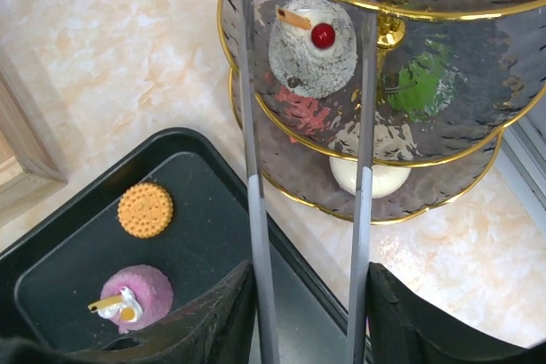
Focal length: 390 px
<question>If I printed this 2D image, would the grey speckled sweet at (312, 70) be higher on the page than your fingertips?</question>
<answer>yes</answer>
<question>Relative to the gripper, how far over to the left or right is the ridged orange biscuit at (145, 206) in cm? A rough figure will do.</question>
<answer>left: 15</answer>
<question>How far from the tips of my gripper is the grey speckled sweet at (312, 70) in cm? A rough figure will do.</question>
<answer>12</answer>
